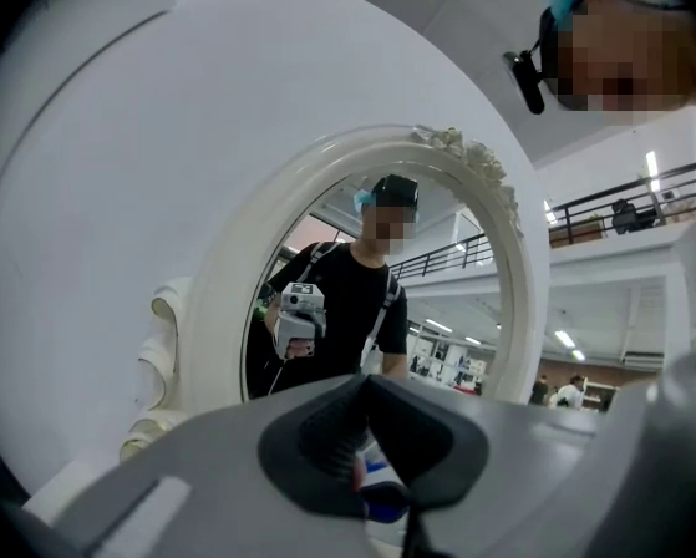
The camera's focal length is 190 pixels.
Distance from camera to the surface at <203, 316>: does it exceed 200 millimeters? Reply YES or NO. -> NO
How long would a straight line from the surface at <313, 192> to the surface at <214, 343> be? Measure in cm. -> 17.3 centimeters
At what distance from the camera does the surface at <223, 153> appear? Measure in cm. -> 19.2 centimeters
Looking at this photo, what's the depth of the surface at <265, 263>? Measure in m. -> 0.179 meters
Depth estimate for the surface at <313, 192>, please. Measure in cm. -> 18.9 centimeters
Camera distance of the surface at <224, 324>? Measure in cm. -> 14.9 centimeters
